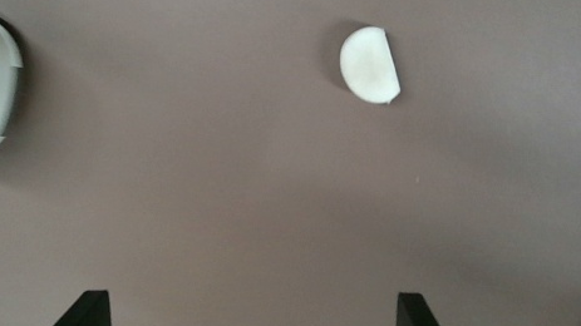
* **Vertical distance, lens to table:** 44 centimeters
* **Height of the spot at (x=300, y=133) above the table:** 0 centimeters
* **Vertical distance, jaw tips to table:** 29 centimeters
